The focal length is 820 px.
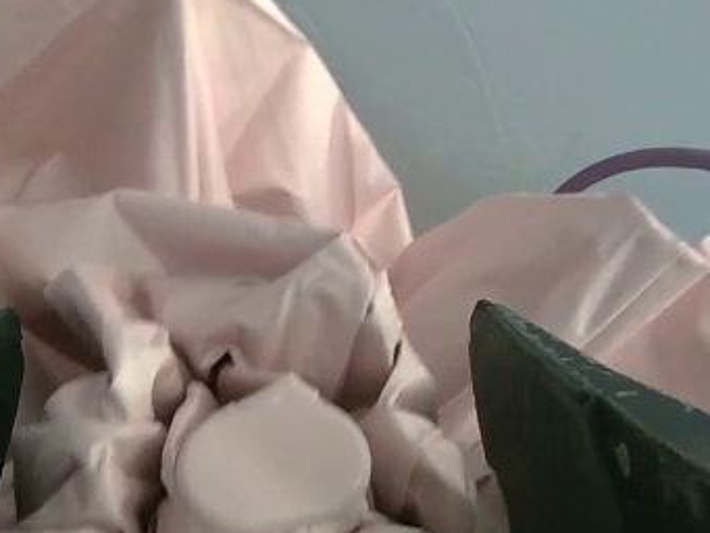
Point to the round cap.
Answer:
(265, 461)

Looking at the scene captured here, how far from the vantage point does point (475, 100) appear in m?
0.729

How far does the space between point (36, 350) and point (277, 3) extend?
0.662 metres

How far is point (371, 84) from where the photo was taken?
29.98 inches

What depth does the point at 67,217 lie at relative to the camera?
170 millimetres

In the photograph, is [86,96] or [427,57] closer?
[86,96]

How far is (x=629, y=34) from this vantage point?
657 mm

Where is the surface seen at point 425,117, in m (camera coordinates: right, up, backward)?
(0.063, 0.137, -0.754)

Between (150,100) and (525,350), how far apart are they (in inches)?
4.72

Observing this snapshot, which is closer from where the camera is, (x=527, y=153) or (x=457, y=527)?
(x=457, y=527)

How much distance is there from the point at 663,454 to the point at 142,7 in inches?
6.50

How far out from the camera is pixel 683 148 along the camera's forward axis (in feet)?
2.219

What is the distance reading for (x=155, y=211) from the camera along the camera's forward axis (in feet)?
0.548

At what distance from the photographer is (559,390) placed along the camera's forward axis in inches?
4.39

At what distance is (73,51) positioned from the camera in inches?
7.96

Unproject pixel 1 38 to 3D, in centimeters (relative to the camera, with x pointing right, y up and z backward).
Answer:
(-9.1, 5.9, -19.9)

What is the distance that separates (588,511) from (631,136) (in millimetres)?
631

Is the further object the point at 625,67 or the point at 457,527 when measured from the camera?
the point at 625,67
